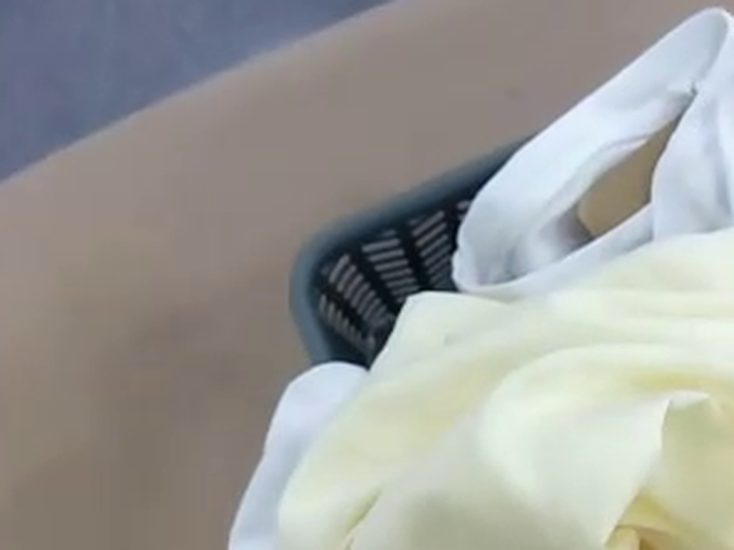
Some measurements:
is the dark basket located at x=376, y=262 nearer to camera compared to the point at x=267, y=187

yes

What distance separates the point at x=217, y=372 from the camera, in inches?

17.0 inches

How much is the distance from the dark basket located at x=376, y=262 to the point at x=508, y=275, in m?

0.068 metres

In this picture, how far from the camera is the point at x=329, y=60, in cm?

46.4 centimetres

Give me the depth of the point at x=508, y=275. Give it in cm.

27.9 centimetres

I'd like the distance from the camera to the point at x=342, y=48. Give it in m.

0.465 metres

